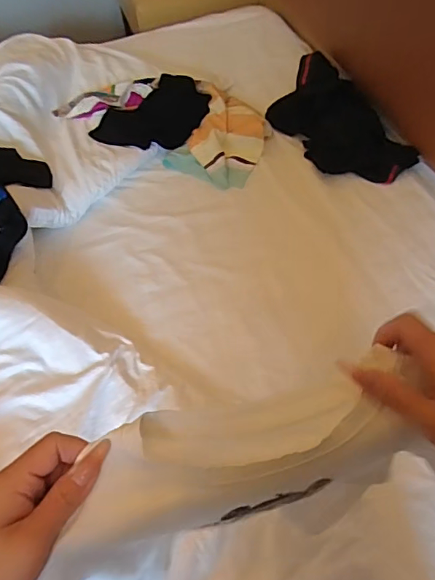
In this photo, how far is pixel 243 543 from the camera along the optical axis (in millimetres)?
665

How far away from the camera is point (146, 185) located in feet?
3.852

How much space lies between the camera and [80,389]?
794 mm

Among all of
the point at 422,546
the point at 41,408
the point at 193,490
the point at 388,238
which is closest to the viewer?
the point at 193,490

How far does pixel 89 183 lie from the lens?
1142 mm

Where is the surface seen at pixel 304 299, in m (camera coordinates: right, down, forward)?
(0.169, 0.018, 0.932)

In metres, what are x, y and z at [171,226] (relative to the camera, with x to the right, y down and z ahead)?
(-0.107, -0.147, 1.107)

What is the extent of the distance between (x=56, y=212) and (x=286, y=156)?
0.565 metres

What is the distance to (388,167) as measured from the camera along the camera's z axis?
1100 mm

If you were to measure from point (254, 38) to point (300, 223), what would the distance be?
75.1 centimetres

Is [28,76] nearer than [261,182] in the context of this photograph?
No

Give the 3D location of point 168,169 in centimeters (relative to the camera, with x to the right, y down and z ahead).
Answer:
(-12.2, -30.0, 119.3)

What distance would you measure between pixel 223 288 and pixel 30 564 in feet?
2.481

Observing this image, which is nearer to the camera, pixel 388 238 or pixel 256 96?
pixel 388 238

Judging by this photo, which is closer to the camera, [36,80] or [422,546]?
[422,546]

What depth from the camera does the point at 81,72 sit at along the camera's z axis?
4.564ft

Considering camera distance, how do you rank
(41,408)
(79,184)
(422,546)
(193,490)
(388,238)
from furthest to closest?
(79,184) > (388,238) > (41,408) > (422,546) > (193,490)

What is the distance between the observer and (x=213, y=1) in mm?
1756

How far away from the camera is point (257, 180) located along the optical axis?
1153 mm

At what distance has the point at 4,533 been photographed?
0.262 metres

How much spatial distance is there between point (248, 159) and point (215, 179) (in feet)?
0.328

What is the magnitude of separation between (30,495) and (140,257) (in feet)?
2.659

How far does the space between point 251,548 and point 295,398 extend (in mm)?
430
